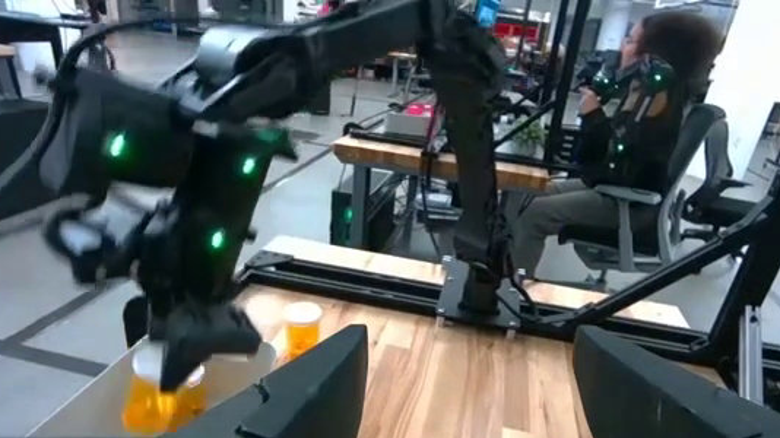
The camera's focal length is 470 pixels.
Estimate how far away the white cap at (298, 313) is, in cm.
56.9
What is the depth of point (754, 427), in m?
0.062
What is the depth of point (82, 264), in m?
0.311
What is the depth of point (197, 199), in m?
0.318
